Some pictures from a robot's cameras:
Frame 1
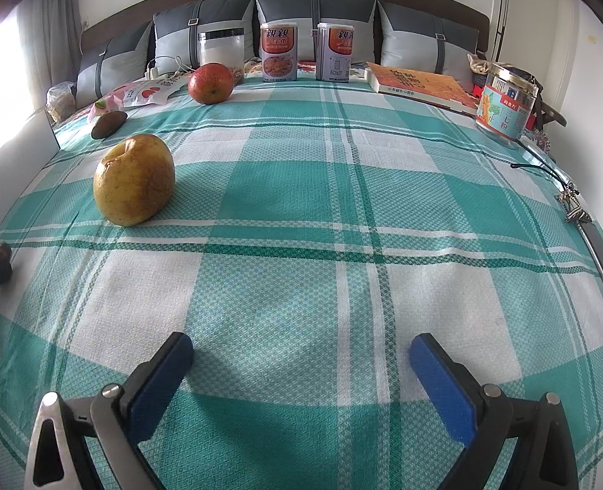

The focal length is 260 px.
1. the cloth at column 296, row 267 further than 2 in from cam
Yes
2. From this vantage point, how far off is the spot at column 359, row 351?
4 in
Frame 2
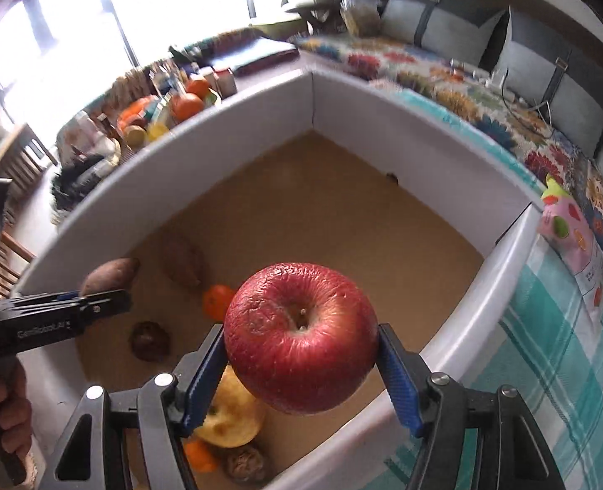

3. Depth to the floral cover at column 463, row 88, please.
24 in
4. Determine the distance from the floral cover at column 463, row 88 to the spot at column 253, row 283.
36 in
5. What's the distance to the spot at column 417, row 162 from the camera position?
9 in
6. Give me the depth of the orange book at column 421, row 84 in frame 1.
15 in
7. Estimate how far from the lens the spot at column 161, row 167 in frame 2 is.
9 in
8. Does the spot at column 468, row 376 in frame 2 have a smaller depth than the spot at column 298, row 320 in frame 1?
No
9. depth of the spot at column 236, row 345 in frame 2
4 in
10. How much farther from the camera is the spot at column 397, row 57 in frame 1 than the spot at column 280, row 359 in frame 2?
32 in
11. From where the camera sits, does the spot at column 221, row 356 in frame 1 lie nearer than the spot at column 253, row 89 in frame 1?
Yes
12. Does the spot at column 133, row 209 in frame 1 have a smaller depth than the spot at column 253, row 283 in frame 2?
No
